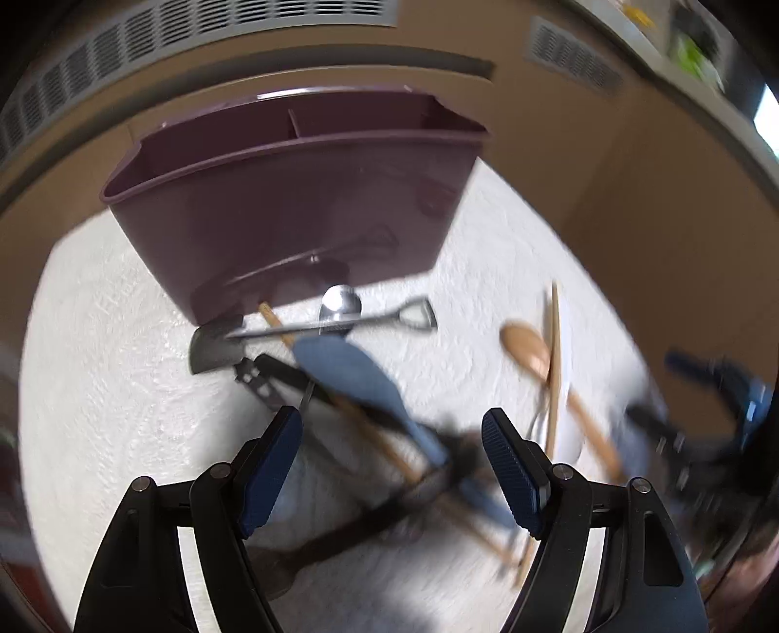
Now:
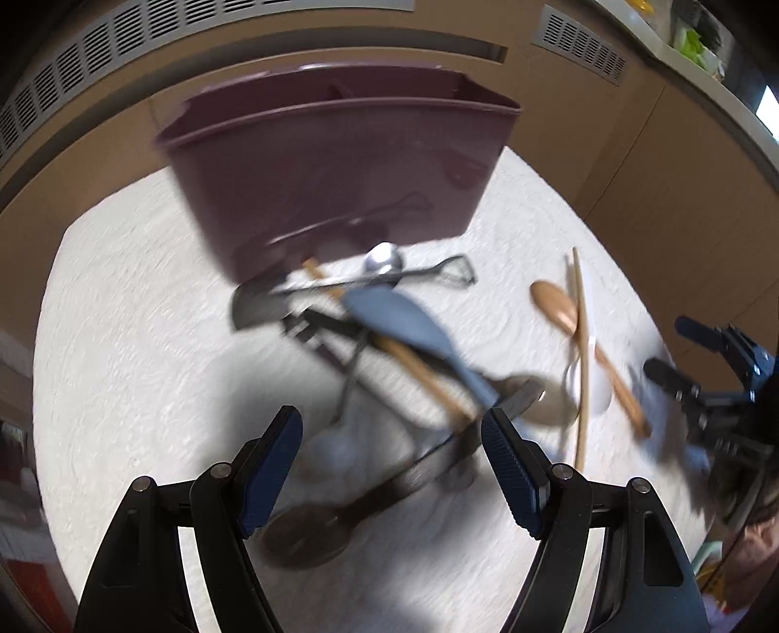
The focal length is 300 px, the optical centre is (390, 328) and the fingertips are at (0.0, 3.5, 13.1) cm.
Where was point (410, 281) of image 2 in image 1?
[365, 328]
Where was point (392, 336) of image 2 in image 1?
[338, 391]
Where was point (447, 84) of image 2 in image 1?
[416, 110]
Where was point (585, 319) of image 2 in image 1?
[559, 363]
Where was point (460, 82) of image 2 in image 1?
[431, 106]
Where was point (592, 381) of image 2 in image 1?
[560, 434]
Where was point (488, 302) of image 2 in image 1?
[450, 347]
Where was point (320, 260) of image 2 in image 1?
[274, 304]
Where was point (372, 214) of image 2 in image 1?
[332, 251]
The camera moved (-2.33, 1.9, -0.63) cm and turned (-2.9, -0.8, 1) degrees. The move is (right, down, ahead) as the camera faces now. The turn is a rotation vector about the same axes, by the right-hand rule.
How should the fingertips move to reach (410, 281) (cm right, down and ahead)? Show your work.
In image 1: (365, 328)
Lens distortion: small
Without the rotation = (365, 328) rotated by (2.9, 0.8, -1) degrees = (369, 313)
Parallax in x = 369 - 410 = -41 px
Pixels from centre = 369 - 390 = -21 px
Depth = (focal length * move right - pixels from centre * move ahead) / parallax = (300 * (-2.33) - (-21) * (-0.63)) / (-41) = (-699 - 13.23) / (-41) = -712.23 / (-41) = 17.4 cm
Right of the camera = (x - centre x) * depth / focal length = (410 - 390) * 17.4 / 300 = 1.2 cm
Down from the camera = (y - centre y) * depth / focal length = (281 - 328) * 17.4 / 300 = -2.7 cm
From the fingertips = (right, down, depth) - fingertips = (1.2, -2.7, 17.4) - (0.0, 3.5, 13.1) = (1.2, -6.2, 4.3) cm
If I closed now, would that point be between the fingertips? no
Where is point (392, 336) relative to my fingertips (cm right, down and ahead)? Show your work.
In image 1: (338, 391)
Lens distortion: small
Without the rotation = (338, 391) rotated by (2.9, 0.8, -1) degrees = (344, 376)
Parallax in x = 344 - 392 = -48 px
Pixels from centre = 344 - 390 = -46 px
Depth = (focal length * move right - pixels from centre * move ahead) / parallax = (300 * (-2.33) - (-46) * (-0.63)) / (-48) = (-699 - 28.98) / (-48) = -727.98 / (-48) = 15.2 cm
Right of the camera = (x - centre x) * depth / focal length = (392 - 390) * 15.2 / 300 = 0.1 cm
Down from the camera = (y - centre y) * depth / focal length = (336 - 328) * 15.2 / 300 = 0.4 cm
From the fingertips = (right, down, depth) - fingertips = (0.1, 0.4, 15.2) - (0.0, 3.5, 13.1) = (0.1, -3.1, 2.1) cm
If I closed now, would that point be between the fingertips? no
